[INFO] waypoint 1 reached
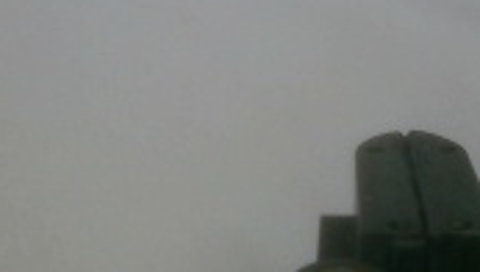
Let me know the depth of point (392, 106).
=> 19.1 cm
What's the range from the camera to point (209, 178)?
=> 19.0 cm
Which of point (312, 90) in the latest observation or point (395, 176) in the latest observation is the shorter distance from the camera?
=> point (395, 176) in the latest observation
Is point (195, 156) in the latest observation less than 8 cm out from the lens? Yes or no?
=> no
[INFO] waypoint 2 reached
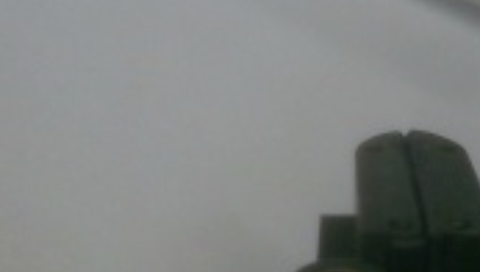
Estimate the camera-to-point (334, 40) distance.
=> 20.0 cm
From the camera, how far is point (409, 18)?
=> 19.9 cm
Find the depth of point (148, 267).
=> 17.9 cm
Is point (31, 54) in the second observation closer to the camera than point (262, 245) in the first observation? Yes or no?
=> no
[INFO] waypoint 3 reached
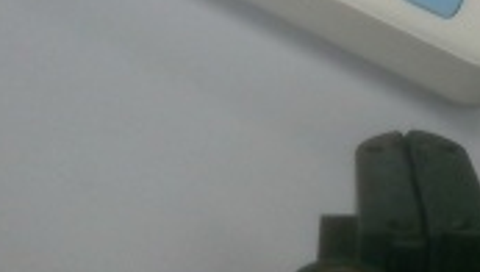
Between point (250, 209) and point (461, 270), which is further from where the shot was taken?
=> point (250, 209)
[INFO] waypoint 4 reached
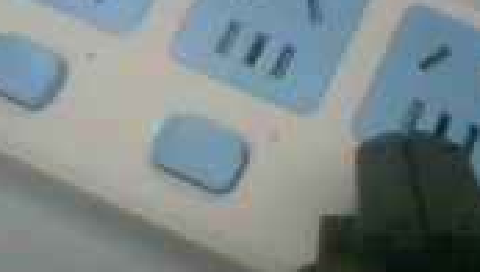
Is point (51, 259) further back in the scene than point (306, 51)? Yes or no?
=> yes
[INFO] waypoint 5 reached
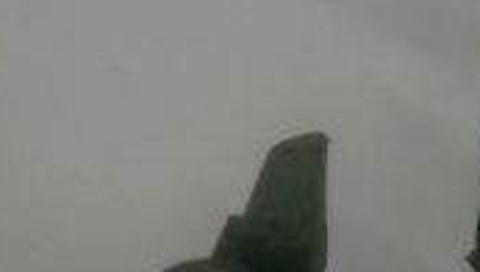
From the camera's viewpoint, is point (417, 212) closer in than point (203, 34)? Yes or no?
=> yes
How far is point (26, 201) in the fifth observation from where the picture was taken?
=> 17.8 cm
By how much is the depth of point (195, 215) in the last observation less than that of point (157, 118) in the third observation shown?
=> 4.0 cm
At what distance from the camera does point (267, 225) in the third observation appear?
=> 18.8 cm
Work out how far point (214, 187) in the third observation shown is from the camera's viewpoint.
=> 19.5 cm
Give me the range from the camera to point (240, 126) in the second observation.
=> 19.2 cm
